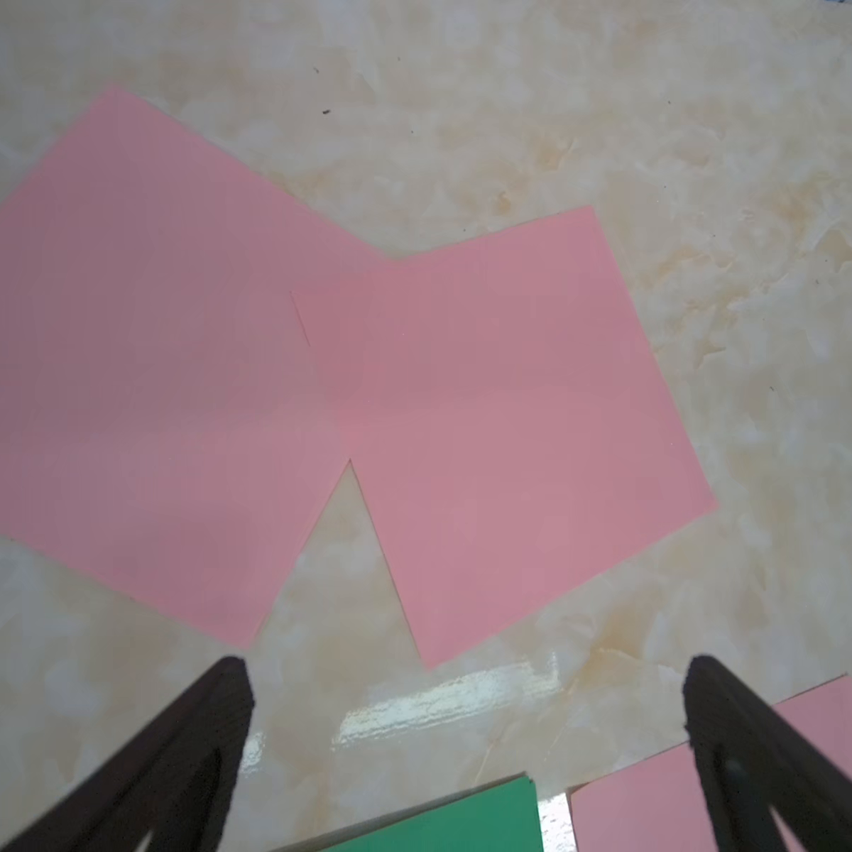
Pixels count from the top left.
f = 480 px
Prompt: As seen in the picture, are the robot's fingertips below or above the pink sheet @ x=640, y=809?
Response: Above.

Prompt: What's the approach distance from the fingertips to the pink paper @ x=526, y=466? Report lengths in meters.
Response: About 0.156 meters.

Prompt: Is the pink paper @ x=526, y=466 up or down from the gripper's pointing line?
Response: Down.

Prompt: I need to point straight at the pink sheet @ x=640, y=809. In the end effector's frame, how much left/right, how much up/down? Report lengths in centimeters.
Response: Right by 8.6 centimeters; down by 18.7 centimeters.

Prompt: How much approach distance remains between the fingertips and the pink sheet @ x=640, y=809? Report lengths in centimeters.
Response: About 6.8 centimeters.

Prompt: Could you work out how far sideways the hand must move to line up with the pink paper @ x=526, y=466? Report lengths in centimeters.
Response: Right by 3.0 centimeters.

